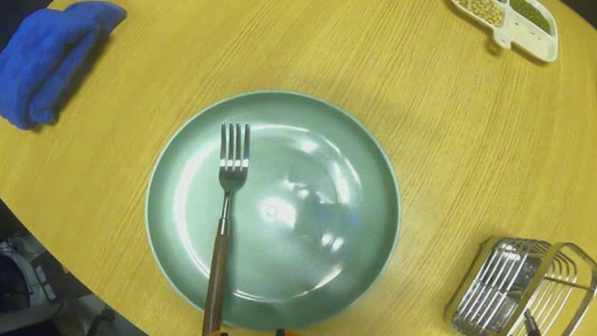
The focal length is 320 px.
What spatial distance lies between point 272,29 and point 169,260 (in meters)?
0.28

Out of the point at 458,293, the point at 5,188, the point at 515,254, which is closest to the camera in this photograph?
the point at 515,254

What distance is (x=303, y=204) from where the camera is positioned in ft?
0.84

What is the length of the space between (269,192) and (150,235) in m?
0.11

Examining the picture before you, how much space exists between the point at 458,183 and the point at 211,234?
223 millimetres

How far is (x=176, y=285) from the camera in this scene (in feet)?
0.75

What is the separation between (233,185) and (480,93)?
264 mm

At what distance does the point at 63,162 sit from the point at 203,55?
0.22 m

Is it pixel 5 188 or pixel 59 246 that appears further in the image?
pixel 5 188

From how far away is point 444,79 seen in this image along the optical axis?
28.2 centimetres

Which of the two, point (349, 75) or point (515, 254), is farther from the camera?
point (349, 75)

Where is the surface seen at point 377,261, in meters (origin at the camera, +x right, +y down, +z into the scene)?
(0.063, 0.080, 0.230)

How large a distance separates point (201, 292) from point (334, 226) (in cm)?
12.8

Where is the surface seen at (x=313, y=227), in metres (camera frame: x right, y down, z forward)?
(0.013, 0.055, 0.253)

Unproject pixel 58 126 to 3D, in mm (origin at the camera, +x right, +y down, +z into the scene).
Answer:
(-296, -74, 314)

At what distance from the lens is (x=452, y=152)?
0.870ft

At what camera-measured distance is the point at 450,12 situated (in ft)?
0.99

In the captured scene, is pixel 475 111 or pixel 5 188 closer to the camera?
pixel 475 111

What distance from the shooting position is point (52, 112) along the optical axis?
296mm

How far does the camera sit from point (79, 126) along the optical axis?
1.008 ft

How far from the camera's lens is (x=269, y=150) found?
26.8cm

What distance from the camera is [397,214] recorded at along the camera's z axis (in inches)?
9.12

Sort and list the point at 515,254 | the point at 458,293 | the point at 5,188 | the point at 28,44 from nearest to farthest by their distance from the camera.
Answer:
the point at 515,254 < the point at 458,293 < the point at 28,44 < the point at 5,188
